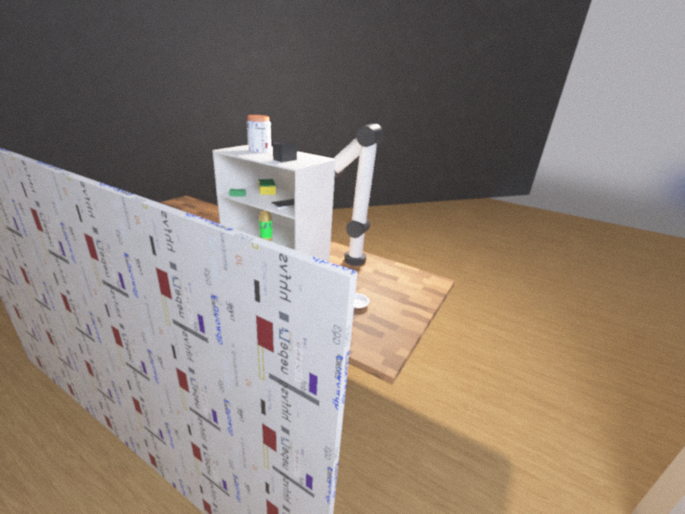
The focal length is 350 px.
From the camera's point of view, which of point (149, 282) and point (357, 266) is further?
point (357, 266)

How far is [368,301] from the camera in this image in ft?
4.328

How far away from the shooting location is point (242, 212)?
149.3cm

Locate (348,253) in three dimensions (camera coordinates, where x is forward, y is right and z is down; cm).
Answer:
(164.8, 3.0, -1.8)

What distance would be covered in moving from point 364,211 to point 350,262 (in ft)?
0.819

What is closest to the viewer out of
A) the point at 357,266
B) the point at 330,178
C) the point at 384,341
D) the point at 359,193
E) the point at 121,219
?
the point at 121,219

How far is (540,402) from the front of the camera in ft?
5.890

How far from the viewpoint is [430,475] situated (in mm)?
1421

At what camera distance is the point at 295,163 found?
118.9 centimetres

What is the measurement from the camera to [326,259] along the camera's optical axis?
145.1cm

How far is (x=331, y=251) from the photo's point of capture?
1.731 meters

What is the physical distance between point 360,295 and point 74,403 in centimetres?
142.9

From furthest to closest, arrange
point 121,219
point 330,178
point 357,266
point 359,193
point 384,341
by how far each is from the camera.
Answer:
point 357,266, point 359,193, point 330,178, point 384,341, point 121,219

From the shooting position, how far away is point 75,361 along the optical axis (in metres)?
1.381

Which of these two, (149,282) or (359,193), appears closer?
(149,282)

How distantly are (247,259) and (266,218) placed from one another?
0.755 metres

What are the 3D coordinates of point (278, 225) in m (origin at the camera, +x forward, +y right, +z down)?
(1.538, -0.282, -0.138)

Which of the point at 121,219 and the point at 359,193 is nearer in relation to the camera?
the point at 121,219

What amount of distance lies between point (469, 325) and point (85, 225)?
2.163 metres

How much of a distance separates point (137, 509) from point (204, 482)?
0.348 m

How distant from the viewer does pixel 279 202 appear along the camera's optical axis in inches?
50.74

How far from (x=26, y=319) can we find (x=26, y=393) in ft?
1.256

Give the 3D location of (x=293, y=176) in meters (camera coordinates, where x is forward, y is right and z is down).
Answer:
(1.413, -0.200, -0.329)
